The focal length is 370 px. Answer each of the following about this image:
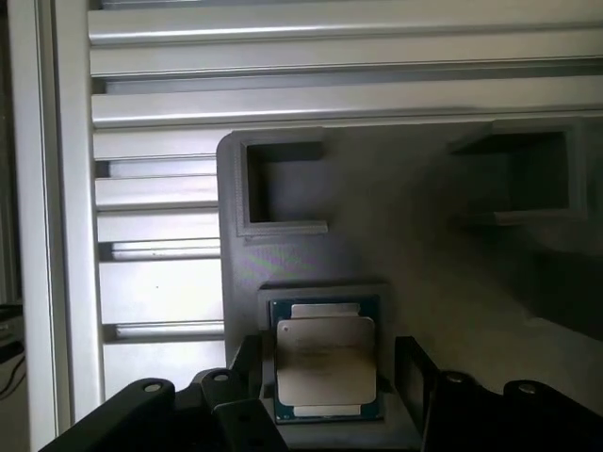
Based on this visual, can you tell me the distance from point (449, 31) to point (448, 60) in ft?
0.05

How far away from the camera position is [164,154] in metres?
0.17

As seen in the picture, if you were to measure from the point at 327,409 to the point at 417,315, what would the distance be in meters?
0.06

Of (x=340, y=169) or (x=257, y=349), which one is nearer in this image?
(x=257, y=349)

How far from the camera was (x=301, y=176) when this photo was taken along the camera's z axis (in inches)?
6.55

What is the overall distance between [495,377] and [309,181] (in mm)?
123

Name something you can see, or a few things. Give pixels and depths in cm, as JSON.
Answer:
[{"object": "grey fixture", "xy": [424, 282], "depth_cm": 16.7}]

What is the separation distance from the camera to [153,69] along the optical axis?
0.567 feet

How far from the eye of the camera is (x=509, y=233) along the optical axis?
0.17 meters

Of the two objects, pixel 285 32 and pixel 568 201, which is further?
pixel 285 32

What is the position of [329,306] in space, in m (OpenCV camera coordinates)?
(0.012, 0.032, 0.155)

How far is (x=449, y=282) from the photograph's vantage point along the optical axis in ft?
0.55

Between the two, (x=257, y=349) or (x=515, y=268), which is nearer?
(x=257, y=349)

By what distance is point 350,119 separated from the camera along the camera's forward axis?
0.17 metres

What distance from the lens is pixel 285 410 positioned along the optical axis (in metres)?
0.15

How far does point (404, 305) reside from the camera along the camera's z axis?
167mm

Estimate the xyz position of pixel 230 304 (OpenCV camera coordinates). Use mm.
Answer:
(-32, 33, 166)

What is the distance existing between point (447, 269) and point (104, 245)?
160mm
